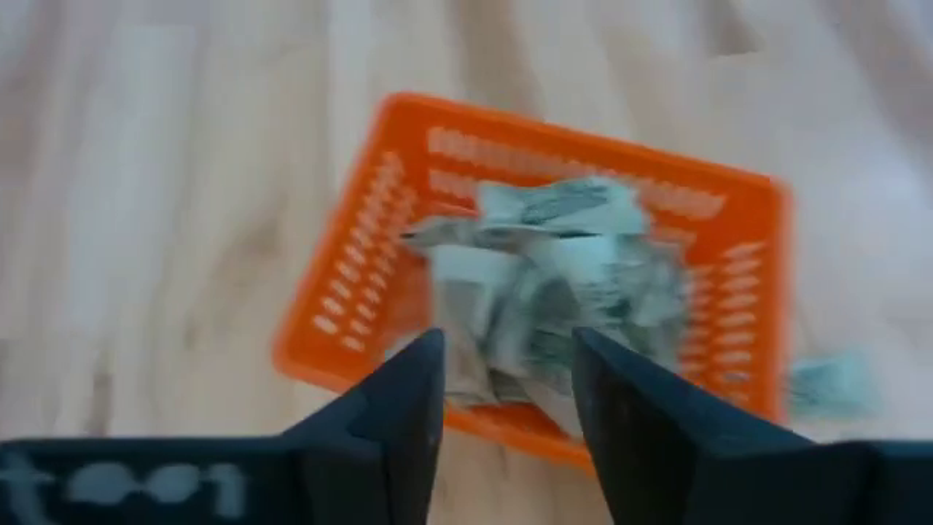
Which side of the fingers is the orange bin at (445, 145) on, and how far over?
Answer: 0.8 in to the left
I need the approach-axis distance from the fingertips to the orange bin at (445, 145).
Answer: about 4.1 in
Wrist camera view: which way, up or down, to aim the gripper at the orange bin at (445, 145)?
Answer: up
